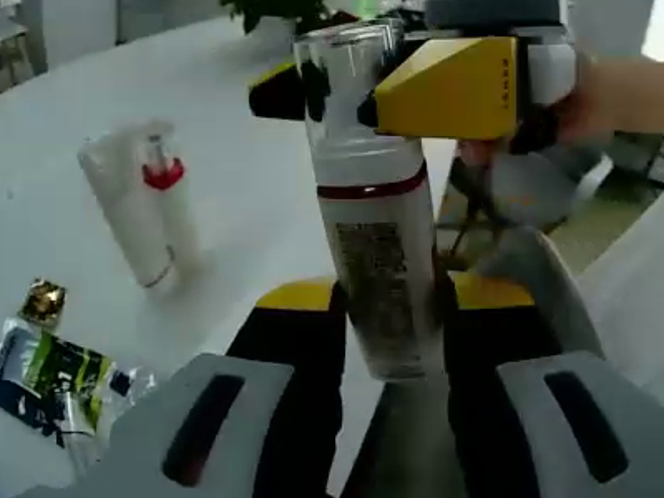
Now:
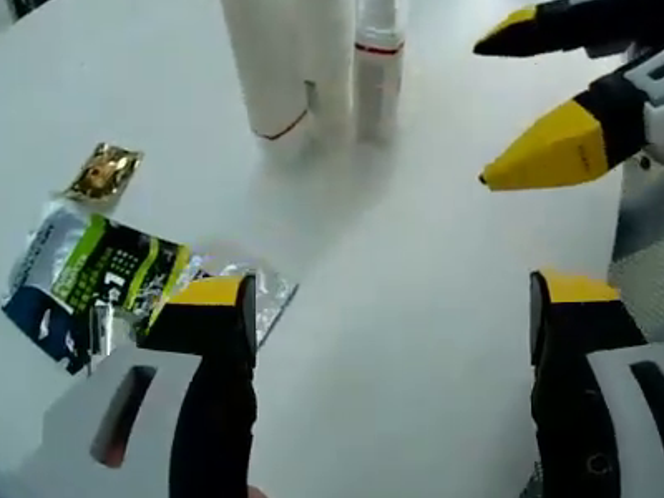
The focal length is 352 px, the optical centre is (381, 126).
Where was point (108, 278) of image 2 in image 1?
[60, 374]
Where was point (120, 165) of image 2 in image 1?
[54, 296]
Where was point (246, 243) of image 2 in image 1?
[142, 352]
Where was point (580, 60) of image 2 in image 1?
hidden
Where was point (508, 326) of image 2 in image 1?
hidden
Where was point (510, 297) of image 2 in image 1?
hidden
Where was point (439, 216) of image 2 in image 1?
hidden
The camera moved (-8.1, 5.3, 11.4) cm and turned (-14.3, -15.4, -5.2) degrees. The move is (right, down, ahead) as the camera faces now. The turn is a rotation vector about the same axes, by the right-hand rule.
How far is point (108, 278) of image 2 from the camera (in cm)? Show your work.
Match in image 1: (60, 374)
Lens distortion: too large to triangulate
Estimated depth ≈ 15.7 cm
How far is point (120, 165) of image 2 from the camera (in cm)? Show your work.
Match in image 1: (54, 296)
Lens distortion: too large to triangulate
Estimated depth ≈ 22.6 cm
